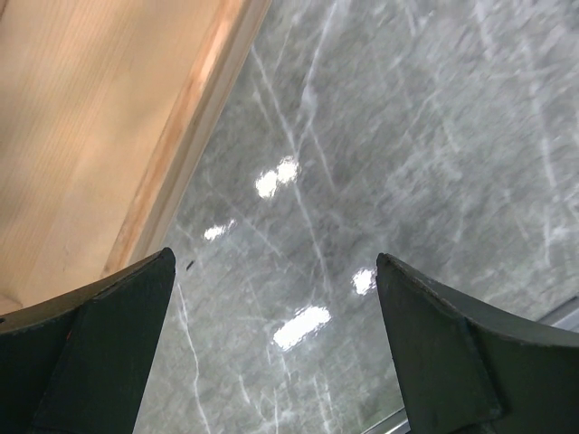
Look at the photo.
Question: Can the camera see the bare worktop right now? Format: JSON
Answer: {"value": true}

